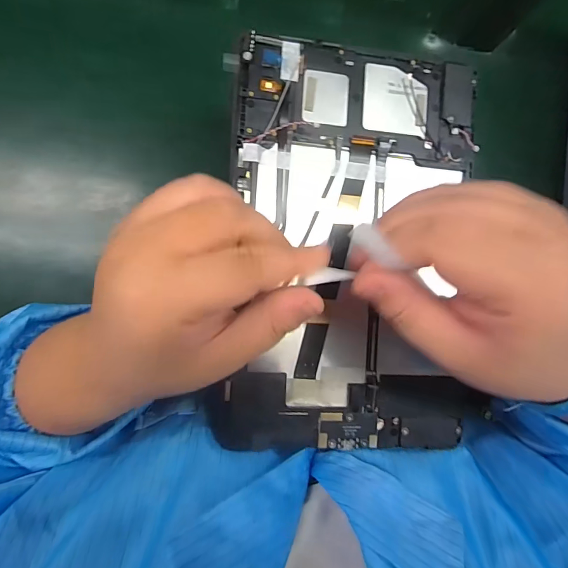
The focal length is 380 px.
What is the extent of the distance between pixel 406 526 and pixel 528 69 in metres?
0.431

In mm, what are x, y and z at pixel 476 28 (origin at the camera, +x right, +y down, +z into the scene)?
(184, -244, 365)

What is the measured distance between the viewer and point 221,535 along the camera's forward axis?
0.561ft

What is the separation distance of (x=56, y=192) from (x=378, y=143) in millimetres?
268

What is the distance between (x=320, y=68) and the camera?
228 millimetres

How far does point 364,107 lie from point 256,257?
141 mm

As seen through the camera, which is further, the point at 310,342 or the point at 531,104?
the point at 531,104

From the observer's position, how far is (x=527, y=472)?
0.769 feet

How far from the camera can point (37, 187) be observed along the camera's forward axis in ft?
1.051

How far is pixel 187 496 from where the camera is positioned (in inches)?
7.63

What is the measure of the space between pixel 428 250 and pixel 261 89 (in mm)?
147

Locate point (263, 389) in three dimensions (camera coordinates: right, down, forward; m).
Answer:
(-0.012, 0.061, 0.220)

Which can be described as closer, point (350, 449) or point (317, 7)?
point (350, 449)

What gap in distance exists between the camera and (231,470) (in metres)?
0.203

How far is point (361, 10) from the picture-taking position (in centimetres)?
36.3

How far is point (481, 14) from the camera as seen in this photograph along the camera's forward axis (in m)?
0.363

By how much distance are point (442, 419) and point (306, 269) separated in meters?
0.148

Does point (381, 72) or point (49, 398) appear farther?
point (381, 72)

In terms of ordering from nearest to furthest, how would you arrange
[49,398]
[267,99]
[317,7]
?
[49,398] < [267,99] < [317,7]

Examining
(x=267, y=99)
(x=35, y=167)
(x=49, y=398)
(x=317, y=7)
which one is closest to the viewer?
(x=49, y=398)

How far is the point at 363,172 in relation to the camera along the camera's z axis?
231 millimetres

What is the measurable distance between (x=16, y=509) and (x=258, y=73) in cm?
25.3

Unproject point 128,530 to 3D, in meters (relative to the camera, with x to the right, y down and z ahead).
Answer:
(-0.073, 0.116, 0.180)
